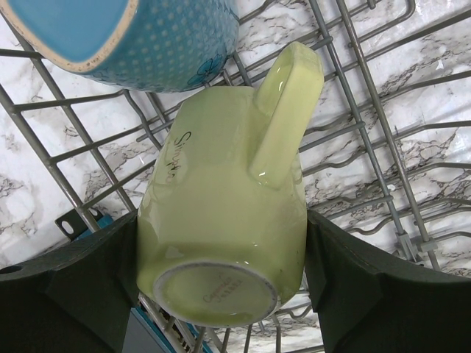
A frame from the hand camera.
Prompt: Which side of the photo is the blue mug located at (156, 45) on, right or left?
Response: Left

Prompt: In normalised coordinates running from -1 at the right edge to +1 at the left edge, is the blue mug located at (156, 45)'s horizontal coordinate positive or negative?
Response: Positive

